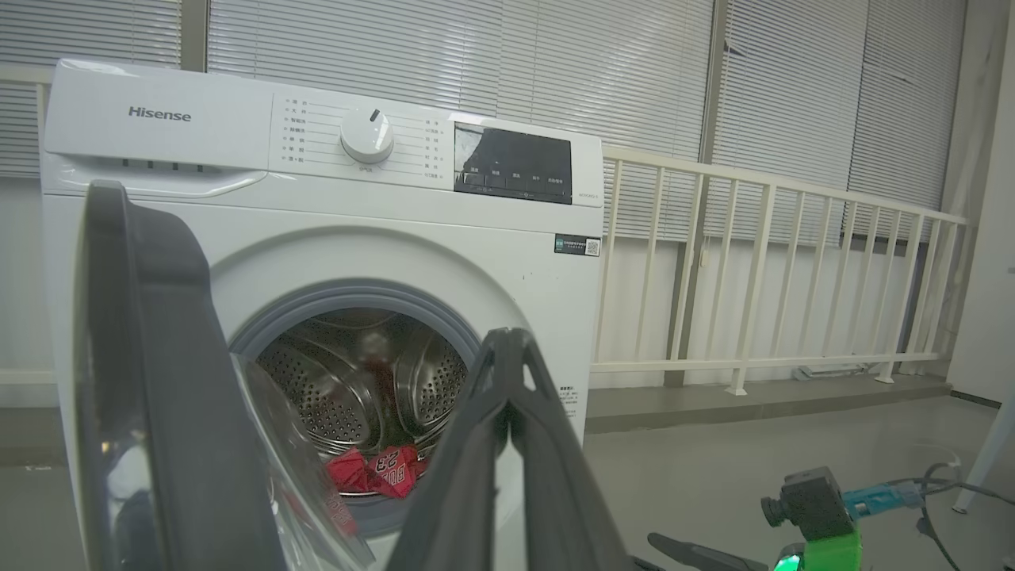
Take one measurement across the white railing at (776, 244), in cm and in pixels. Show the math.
Actual size ≈ 88.2 cm
Endpoints: (758, 367), (786, 177)
Apparent size = √((786 − 758)² + (367 − 177)²) = 192 px
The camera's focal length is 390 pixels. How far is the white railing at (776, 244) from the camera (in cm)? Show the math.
Depth = focal length × actual size ÷ apparent size = 390 × 88.2 ÷ 192 = 179.2 cm
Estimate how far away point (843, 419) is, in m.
1.752
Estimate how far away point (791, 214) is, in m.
1.787
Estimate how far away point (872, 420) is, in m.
1.732
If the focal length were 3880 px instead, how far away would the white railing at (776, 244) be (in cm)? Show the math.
Depth = focal length × actual size ÷ apparent size = 3880 × 88.2 ÷ 192 = 1782.4 cm
